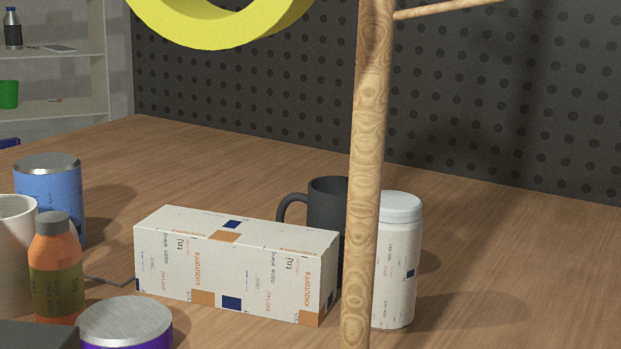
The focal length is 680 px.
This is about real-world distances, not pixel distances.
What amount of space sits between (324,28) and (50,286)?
72.0 centimetres

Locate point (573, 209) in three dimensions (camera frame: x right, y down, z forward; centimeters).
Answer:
(39.2, 5.2, 101.3)

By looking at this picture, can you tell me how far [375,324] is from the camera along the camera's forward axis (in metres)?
0.662

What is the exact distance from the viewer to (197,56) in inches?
53.08

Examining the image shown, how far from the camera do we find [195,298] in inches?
27.69

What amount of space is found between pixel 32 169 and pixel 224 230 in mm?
236

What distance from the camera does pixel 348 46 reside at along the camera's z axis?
1.180 meters

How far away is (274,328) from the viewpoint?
0.666 meters

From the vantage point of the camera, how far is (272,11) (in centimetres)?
32.8

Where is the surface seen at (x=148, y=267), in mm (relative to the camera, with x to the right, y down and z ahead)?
(-169, 97, 710)

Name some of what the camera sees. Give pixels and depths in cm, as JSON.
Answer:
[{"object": "mug", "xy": [16, 253], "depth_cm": 64.8}, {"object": "bottle", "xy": [56, 271], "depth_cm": 62.7}, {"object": "can", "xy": [126, 324], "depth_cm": 59.7}, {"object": "box", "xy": [238, 263], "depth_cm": 67.5}]

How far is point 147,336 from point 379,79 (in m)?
0.314

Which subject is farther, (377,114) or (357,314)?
(357,314)

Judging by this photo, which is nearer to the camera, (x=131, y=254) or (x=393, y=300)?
(x=393, y=300)

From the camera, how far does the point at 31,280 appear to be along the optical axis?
0.638 meters

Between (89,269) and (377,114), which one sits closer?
(377,114)

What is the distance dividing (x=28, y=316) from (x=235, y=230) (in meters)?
0.219

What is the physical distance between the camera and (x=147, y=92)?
144.0cm
